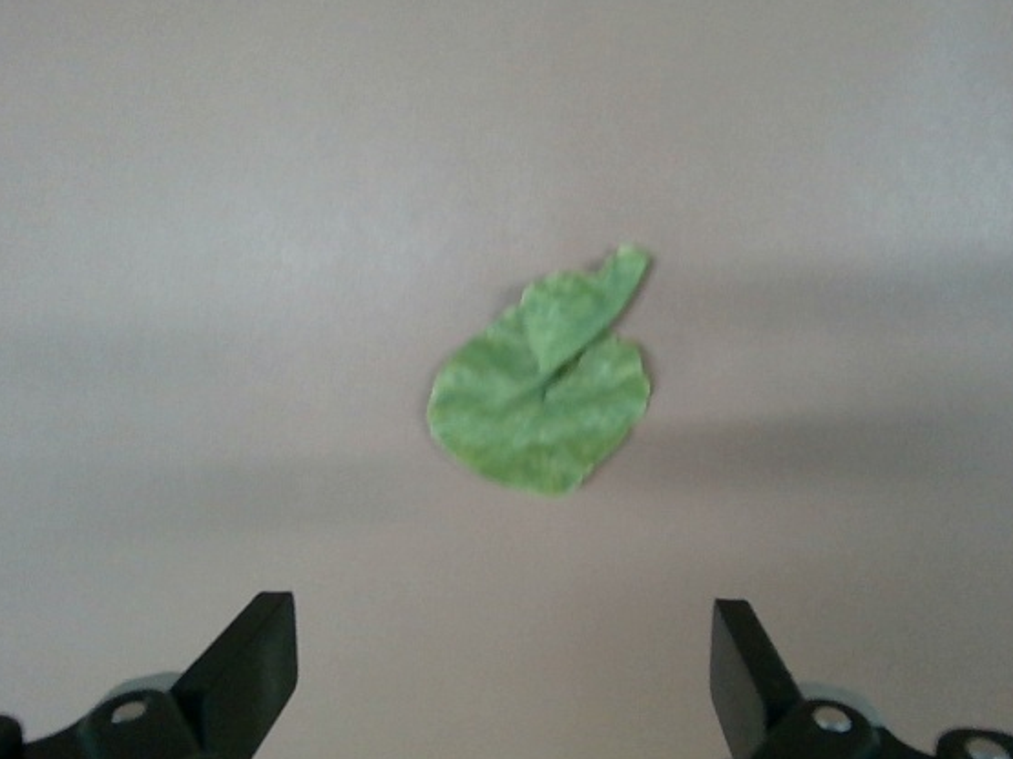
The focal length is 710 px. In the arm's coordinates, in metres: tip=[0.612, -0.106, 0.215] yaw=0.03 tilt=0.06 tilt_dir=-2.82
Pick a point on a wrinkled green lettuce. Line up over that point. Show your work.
Wrinkled green lettuce: pixel (546, 393)
Going straight down, the gripper lands at: (554, 439)
Error right in the picture ≈ -0.003 m
Error up in the picture ≈ 0.025 m
Picture right, in the arm's axes = (cos(yaw), sin(yaw)) = (cos(0.03), sin(0.03)) = (1.000, 0.030)
Picture up, in the arm's axes = (-sin(yaw), cos(yaw)) = (-0.030, 1.000)
Move = error right · picture right + error up · picture up = -0.003 · (1.000, 0.030) + 0.025 · (-0.030, 1.000) = (-0.004, 0.025) m
New position = tip + move = (0.612, -0.106) + (-0.004, 0.025) = (0.608, -0.081) m
Length of the move = √((-0.004)² + 0.025²) = 0.025 m
Lined up to begin with (within 0.02 m)? 0.025 ≥ 0.02, so no
